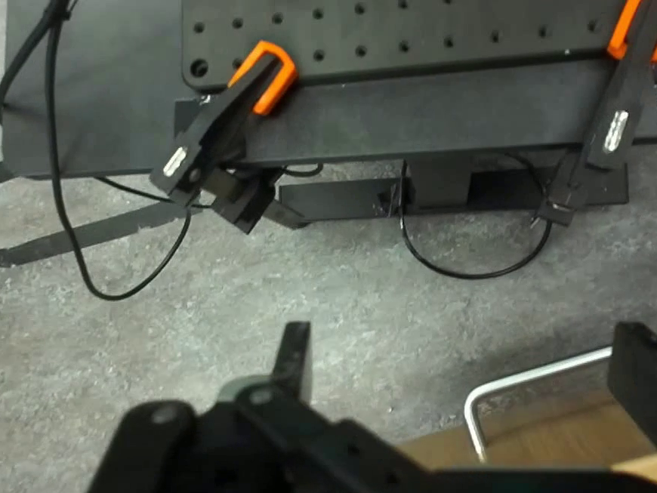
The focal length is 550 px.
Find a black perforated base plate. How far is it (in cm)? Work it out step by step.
Location: (356, 40)
Endpoints: (183, 45), (606, 45)
Size in pixels = 606 - 183 = 423 px
Real size ≈ 23.9 cm
Distance = focal length · real size / size in pixels = 550 · 23.9 / 423 = 31.1 cm
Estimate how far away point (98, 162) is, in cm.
37.3
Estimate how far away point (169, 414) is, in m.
0.107
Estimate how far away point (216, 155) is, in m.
0.335
